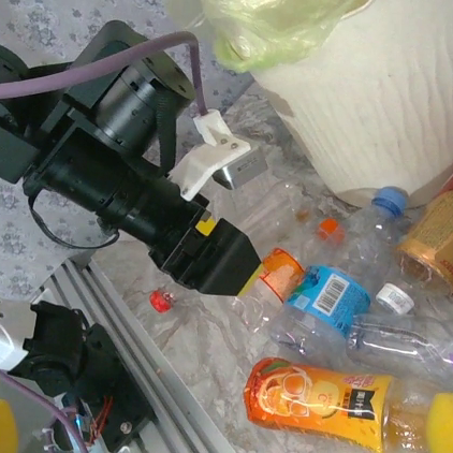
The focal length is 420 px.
Input: Moving forward 10 inches along where it's aimed, does the hand stay short of the orange juice bottle @ (323, 392)? Format: JSON
Output: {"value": false}
Input: Should the TCP slide left or right to align with the orange juice bottle @ (323, 392)? Format: JSON
Output: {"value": "right"}
